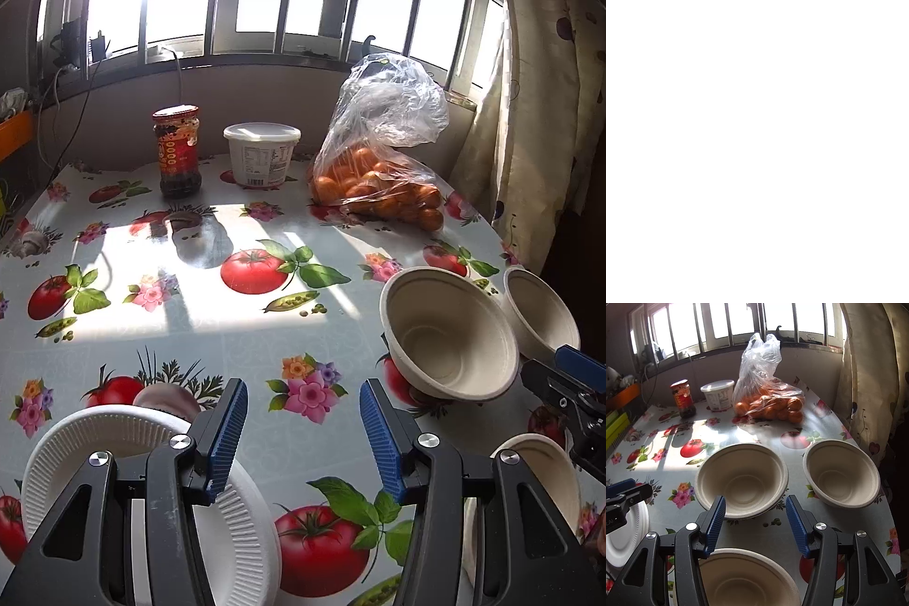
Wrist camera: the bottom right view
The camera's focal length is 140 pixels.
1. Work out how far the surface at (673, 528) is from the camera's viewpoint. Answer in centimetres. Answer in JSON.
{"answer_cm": 18.2}
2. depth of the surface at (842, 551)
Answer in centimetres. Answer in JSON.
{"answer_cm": 5.9}
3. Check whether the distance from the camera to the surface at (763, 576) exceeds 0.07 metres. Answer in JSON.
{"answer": true}
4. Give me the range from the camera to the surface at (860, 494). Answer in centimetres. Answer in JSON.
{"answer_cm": 17.7}
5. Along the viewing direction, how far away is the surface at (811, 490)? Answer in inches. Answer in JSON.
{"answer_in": 8.6}
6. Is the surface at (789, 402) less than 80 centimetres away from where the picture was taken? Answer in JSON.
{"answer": true}
